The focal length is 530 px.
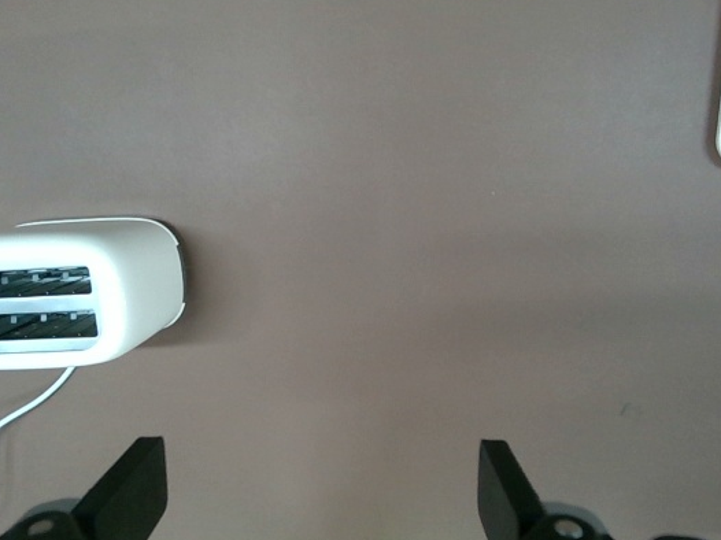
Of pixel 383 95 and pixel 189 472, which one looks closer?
pixel 383 95

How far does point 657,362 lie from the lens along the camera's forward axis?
0.648 meters

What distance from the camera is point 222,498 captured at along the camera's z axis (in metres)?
0.694

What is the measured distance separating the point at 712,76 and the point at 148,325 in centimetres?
66.8

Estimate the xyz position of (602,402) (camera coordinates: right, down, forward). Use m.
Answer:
(0.300, 0.164, 0.659)

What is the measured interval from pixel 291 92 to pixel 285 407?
382 millimetres

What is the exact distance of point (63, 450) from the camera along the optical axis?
0.687m

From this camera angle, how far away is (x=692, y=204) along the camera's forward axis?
613 mm

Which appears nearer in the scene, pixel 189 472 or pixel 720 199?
pixel 720 199

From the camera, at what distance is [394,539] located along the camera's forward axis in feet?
2.294

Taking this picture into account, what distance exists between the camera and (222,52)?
1.950 ft

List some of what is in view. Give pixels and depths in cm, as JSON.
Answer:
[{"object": "toaster", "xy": [43, 306], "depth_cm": 50.3}]

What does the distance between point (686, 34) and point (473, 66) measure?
233mm

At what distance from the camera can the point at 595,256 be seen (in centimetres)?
62.6

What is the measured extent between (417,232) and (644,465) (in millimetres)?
418

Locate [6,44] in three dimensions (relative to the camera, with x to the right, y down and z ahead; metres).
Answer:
(-0.405, -0.258, 0.597)

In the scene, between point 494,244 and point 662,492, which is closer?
point 494,244

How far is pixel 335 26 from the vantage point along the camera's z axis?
0.587 metres
